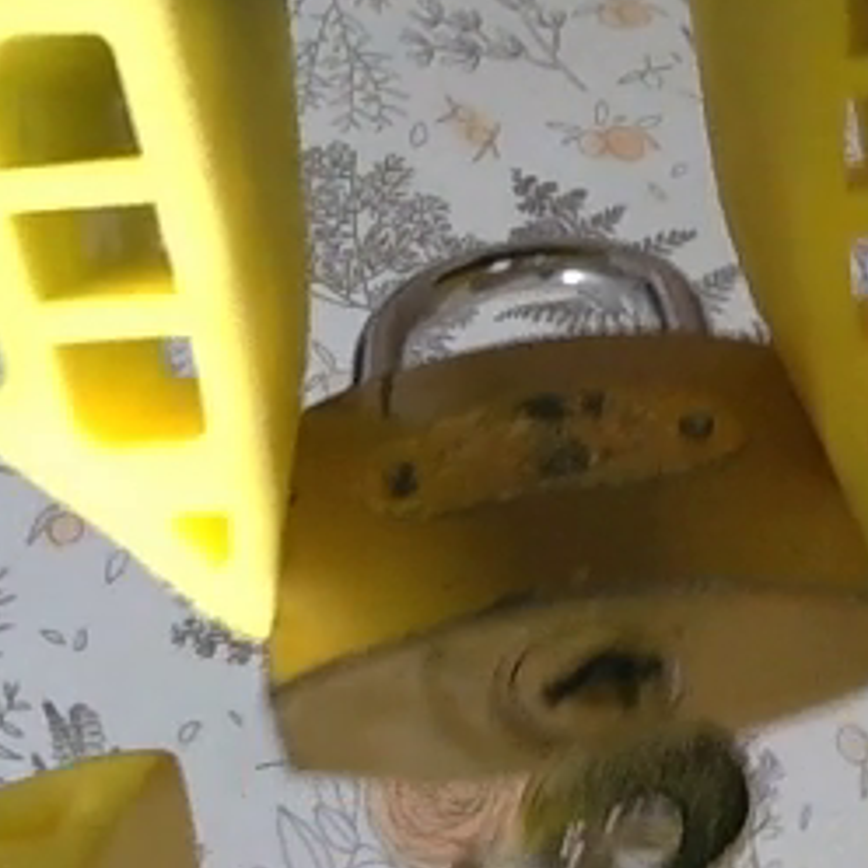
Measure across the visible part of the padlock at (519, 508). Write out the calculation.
True size ≈ 4.5 cm
Opposite edges: (286, 552), (823, 451)
Apparent size = √((823 − 286)² + (552 − 451)²) = 546 px
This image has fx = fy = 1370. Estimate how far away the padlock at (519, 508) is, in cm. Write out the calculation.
Depth = focal length × true size / apparent size = 1370 × 4.5 / 546 = 11.3 cm
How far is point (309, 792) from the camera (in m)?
0.274
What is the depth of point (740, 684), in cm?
10.4
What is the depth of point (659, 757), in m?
0.096
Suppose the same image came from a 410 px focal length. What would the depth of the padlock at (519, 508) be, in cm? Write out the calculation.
Depth = focal length × true size / apparent size = 410 × 4.5 / 546 = 3.4 cm
